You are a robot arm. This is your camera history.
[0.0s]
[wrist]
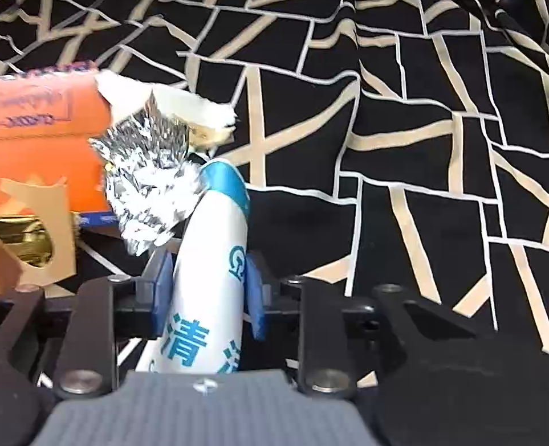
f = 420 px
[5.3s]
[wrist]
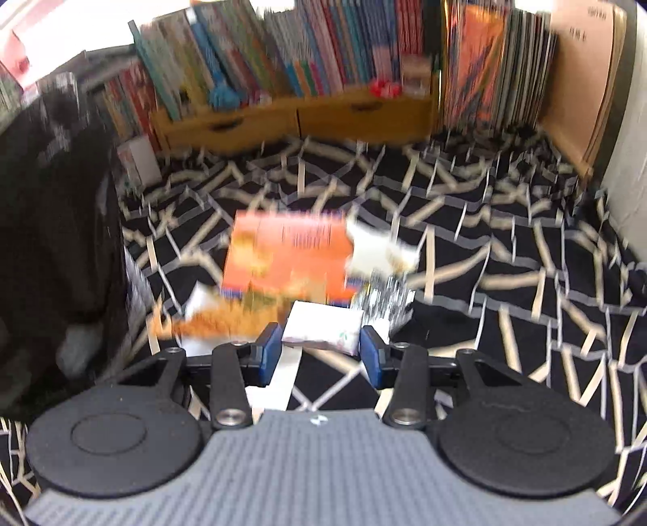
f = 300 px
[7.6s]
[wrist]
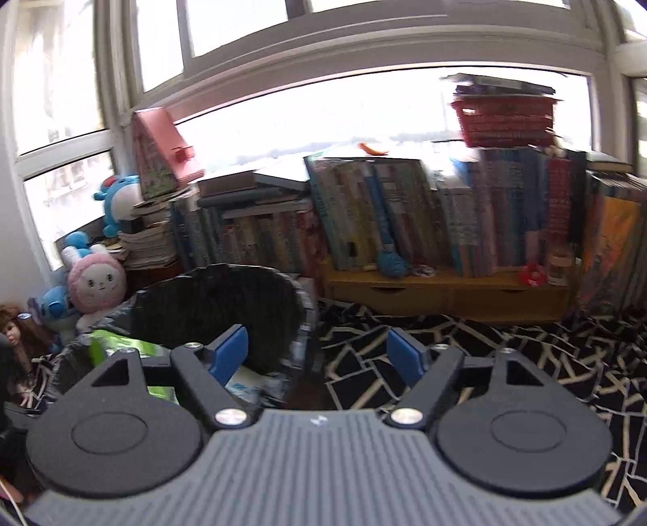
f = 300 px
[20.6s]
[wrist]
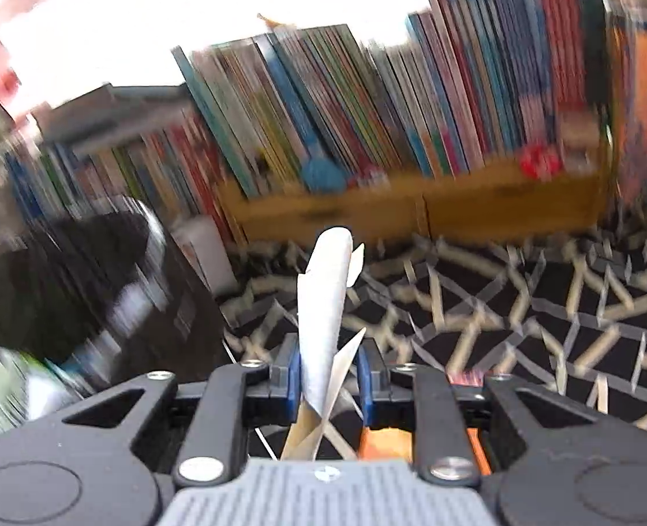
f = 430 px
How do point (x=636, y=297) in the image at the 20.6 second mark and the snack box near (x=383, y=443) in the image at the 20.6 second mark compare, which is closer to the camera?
the snack box near (x=383, y=443) in the image at the 20.6 second mark
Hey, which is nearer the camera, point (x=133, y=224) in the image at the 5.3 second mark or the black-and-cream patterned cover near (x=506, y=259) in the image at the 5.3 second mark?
the black-and-cream patterned cover near (x=506, y=259) in the image at the 5.3 second mark
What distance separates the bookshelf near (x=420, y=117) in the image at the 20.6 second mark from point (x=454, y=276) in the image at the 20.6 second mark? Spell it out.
one hundred eighty-nine millimetres
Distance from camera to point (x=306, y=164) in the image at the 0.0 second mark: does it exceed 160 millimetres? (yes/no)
yes
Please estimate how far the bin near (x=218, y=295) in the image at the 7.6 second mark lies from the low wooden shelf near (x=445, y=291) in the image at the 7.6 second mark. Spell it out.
three hundred ninety-two millimetres
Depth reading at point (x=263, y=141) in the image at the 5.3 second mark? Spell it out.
four hundred eighty-eight millimetres
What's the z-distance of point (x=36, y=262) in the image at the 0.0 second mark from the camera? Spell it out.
one hundred seventy-five millimetres
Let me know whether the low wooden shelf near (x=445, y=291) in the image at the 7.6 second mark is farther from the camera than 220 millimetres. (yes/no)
yes
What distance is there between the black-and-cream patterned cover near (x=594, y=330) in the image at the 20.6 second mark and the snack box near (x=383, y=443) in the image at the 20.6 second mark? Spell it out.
two hundred forty-four millimetres
